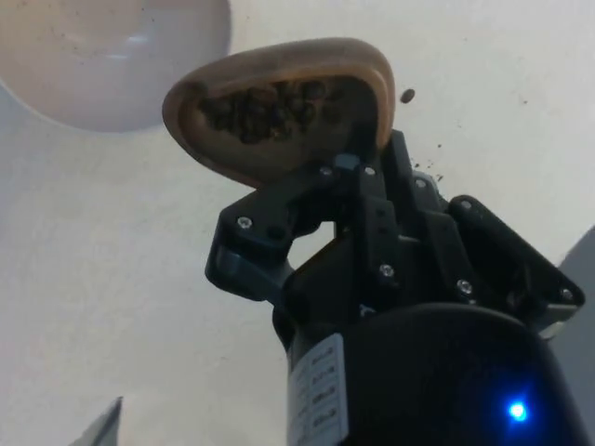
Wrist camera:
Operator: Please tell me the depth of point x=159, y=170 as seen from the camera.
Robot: Maybe 401 millimetres.
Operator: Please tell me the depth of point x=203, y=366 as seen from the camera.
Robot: Maybe 568 millimetres.
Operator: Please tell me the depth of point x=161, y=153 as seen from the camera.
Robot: Maybe 393 millimetres.
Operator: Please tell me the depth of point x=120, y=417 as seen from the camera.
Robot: Maybe 573 millimetres.
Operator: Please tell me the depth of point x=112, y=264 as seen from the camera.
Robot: Maybe 441 millimetres.
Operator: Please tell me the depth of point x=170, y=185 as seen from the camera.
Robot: Maybe 412 millimetres.
